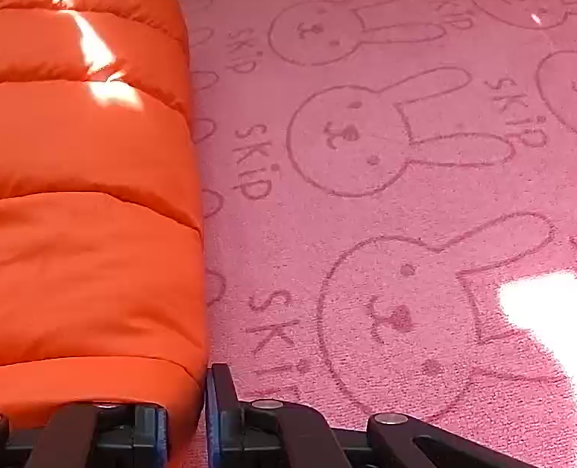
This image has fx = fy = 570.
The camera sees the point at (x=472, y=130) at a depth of 25.5 cm.
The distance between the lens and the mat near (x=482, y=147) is 24.7 cm.
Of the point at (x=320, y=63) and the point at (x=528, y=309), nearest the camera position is the point at (x=528, y=309).
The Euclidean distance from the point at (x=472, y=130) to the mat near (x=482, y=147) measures 1.2 cm.
